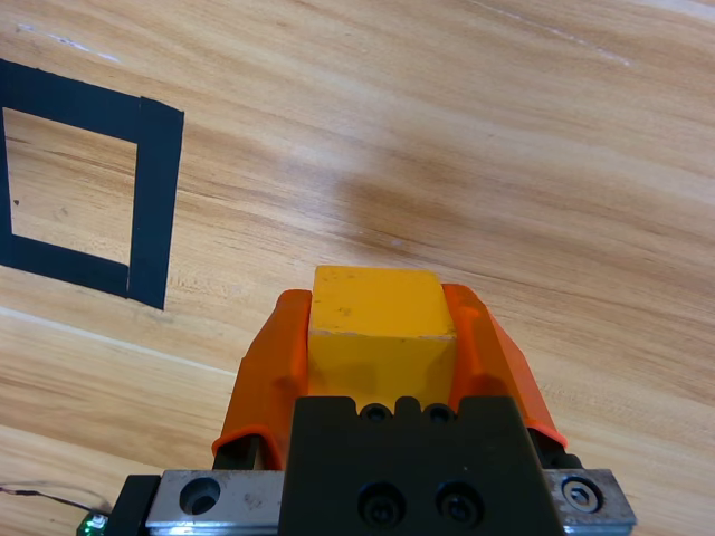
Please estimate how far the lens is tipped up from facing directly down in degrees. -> 23 degrees
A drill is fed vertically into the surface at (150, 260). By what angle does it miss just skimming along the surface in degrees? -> 90 degrees
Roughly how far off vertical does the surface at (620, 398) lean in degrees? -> 90 degrees
